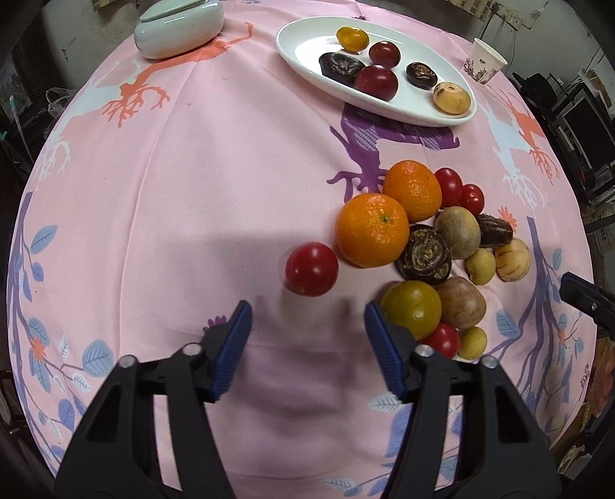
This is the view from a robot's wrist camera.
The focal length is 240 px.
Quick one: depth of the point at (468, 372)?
0.062m
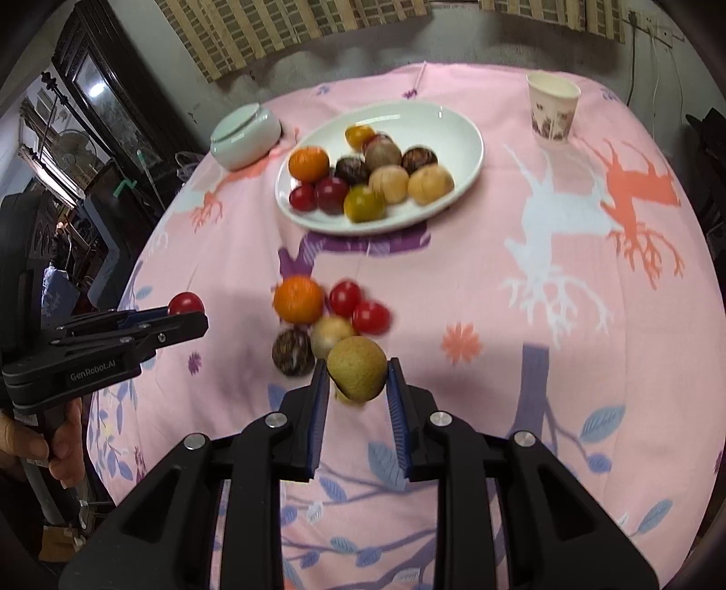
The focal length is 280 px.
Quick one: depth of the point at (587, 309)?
0.177m
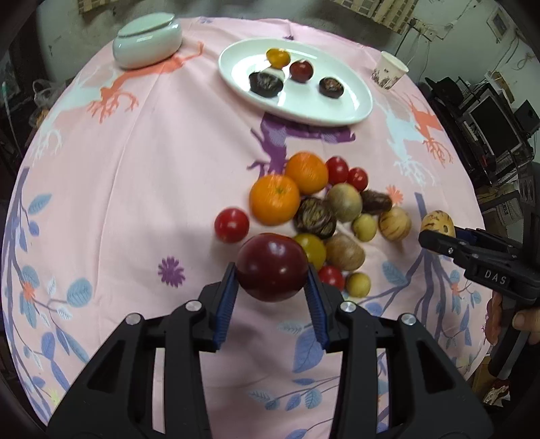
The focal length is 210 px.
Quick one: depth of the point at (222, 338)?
0.068m
